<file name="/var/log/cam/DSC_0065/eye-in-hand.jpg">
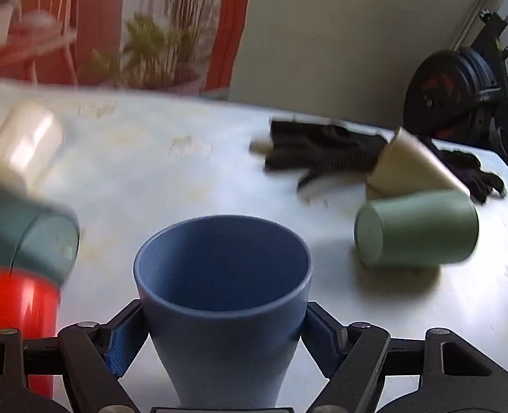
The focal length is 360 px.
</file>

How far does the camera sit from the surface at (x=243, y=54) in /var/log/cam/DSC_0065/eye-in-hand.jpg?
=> The surface at (x=243, y=54) in /var/log/cam/DSC_0065/eye-in-hand.jpg sits 130.8 cm from the camera.
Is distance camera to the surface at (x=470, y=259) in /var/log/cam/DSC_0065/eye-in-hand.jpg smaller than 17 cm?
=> no
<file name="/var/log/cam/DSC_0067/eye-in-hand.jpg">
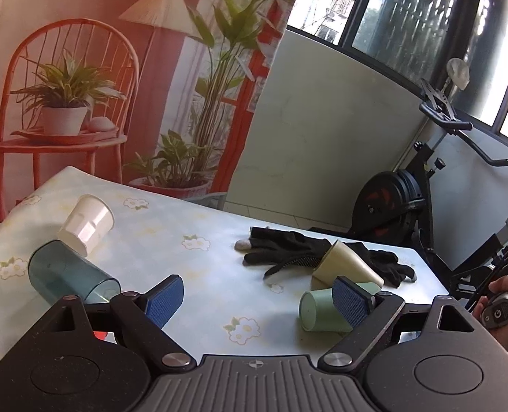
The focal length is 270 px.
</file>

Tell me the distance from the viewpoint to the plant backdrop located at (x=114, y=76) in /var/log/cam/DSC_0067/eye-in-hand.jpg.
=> The camera depth at the plant backdrop located at (x=114, y=76) in /var/log/cam/DSC_0067/eye-in-hand.jpg is 65.0 cm.
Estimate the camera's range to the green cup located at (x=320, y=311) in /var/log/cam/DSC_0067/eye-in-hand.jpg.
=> The green cup located at (x=320, y=311) in /var/log/cam/DSC_0067/eye-in-hand.jpg lies at roughly 31.5 cm from the camera.
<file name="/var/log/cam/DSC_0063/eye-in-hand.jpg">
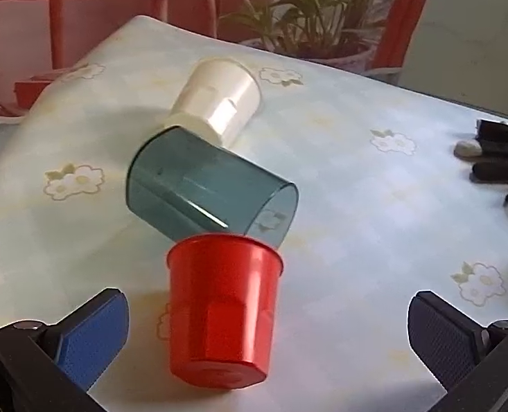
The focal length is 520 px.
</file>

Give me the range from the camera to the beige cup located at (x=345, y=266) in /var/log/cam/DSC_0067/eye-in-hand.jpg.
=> The photo places the beige cup located at (x=345, y=266) in /var/log/cam/DSC_0067/eye-in-hand.jpg at a depth of 40.2 cm.
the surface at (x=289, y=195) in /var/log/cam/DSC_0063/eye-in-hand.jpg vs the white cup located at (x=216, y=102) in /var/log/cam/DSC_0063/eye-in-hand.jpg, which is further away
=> When the surface at (x=289, y=195) in /var/log/cam/DSC_0063/eye-in-hand.jpg and the white cup located at (x=216, y=102) in /var/log/cam/DSC_0063/eye-in-hand.jpg are compared by camera distance, the farther is the white cup located at (x=216, y=102) in /var/log/cam/DSC_0063/eye-in-hand.jpg.
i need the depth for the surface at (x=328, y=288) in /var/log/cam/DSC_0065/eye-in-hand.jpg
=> The distance between the camera and the surface at (x=328, y=288) in /var/log/cam/DSC_0065/eye-in-hand.jpg comes out to 28.8 cm.
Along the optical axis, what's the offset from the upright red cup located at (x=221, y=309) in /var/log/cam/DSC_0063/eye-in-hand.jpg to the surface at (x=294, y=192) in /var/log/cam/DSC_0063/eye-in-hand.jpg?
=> Subtracting the depth of the upright red cup located at (x=221, y=309) in /var/log/cam/DSC_0063/eye-in-hand.jpg from that of the surface at (x=294, y=192) in /var/log/cam/DSC_0063/eye-in-hand.jpg gives 6.8 cm.
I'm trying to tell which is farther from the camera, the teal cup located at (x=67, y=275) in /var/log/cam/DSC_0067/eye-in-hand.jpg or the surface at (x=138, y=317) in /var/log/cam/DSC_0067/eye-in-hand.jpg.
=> Of the teal cup located at (x=67, y=275) in /var/log/cam/DSC_0067/eye-in-hand.jpg and the surface at (x=138, y=317) in /var/log/cam/DSC_0067/eye-in-hand.jpg, the camera is farther from the teal cup located at (x=67, y=275) in /var/log/cam/DSC_0067/eye-in-hand.jpg.
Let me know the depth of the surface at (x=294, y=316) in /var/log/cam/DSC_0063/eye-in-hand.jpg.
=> The distance between the camera and the surface at (x=294, y=316) in /var/log/cam/DSC_0063/eye-in-hand.jpg comes out to 32.0 cm.
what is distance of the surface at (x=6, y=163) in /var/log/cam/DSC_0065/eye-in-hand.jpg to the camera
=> The surface at (x=6, y=163) in /var/log/cam/DSC_0065/eye-in-hand.jpg sits 24.2 cm from the camera.
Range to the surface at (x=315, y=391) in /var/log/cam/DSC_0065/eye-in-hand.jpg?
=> The surface at (x=315, y=391) in /var/log/cam/DSC_0065/eye-in-hand.jpg lies at roughly 22.1 cm from the camera.
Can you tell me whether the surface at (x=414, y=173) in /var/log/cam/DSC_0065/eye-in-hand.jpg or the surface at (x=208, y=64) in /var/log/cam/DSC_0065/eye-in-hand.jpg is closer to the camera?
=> Between the surface at (x=414, y=173) in /var/log/cam/DSC_0065/eye-in-hand.jpg and the surface at (x=208, y=64) in /var/log/cam/DSC_0065/eye-in-hand.jpg, the one that comes first in depth is the surface at (x=414, y=173) in /var/log/cam/DSC_0065/eye-in-hand.jpg.
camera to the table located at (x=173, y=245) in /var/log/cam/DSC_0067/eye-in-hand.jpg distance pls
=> The distance between the lens and the table located at (x=173, y=245) in /var/log/cam/DSC_0067/eye-in-hand.jpg is 40.4 cm.
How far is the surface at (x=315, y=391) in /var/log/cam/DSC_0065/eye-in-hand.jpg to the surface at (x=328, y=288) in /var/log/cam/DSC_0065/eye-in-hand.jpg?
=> A string stretched from the surface at (x=315, y=391) in /var/log/cam/DSC_0065/eye-in-hand.jpg to the surface at (x=328, y=288) in /var/log/cam/DSC_0065/eye-in-hand.jpg would measure 9.0 cm.
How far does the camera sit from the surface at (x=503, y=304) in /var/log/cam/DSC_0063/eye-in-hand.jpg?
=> The estimated depth of the surface at (x=503, y=304) in /var/log/cam/DSC_0063/eye-in-hand.jpg from the camera is 34.9 cm.
